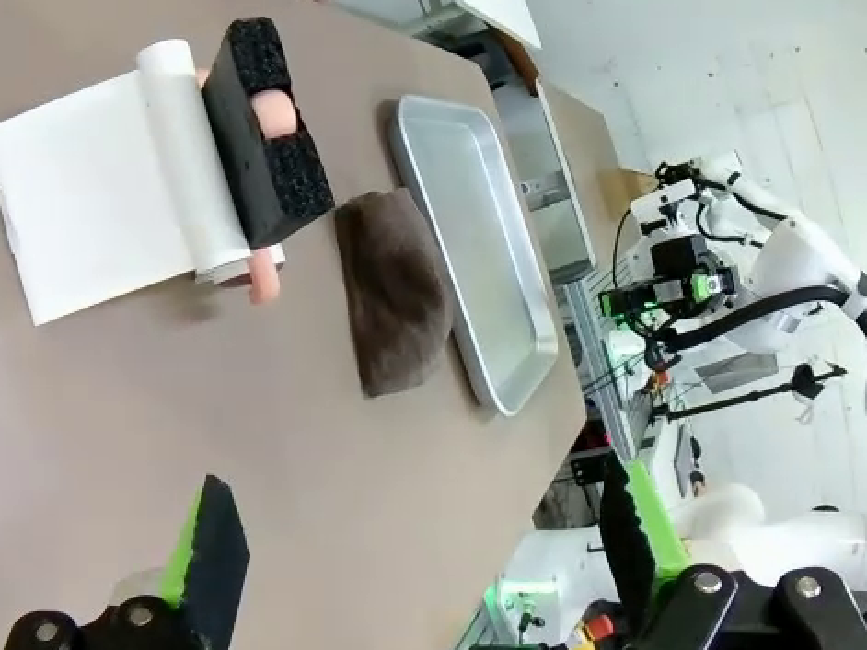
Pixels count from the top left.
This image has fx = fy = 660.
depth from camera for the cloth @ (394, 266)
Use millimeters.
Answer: 527 mm
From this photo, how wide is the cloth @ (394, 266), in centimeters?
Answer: 7.9 cm
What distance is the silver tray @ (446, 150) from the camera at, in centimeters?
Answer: 80.6 cm
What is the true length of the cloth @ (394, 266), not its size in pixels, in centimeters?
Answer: 15.6 cm
